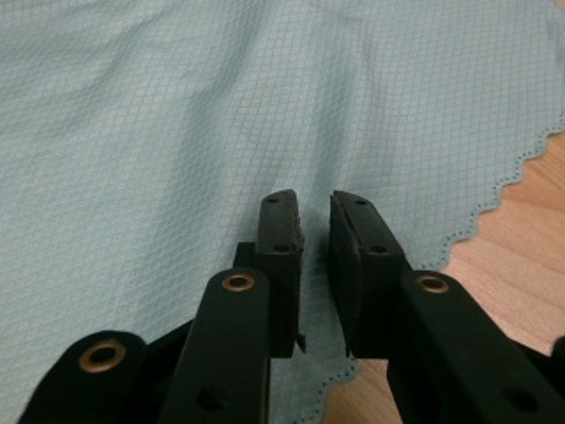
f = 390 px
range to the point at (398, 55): 14.3 centimeters
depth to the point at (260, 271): 7.4 centimeters
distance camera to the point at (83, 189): 12.0 centimeters
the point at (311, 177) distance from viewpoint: 12.2 centimeters
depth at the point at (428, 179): 12.2 centimeters
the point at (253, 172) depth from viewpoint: 12.3 centimeters
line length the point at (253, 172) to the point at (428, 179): 5.6 centimeters
